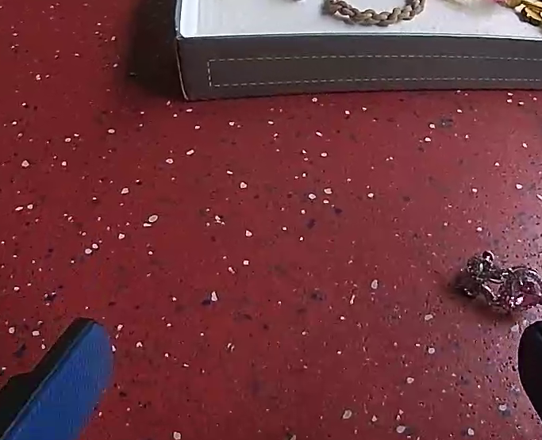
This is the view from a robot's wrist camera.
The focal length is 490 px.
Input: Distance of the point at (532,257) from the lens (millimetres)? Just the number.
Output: 173
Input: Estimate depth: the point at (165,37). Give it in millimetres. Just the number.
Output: 245
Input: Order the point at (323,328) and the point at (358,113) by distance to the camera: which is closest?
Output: point at (323,328)
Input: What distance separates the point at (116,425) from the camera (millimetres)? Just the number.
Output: 142
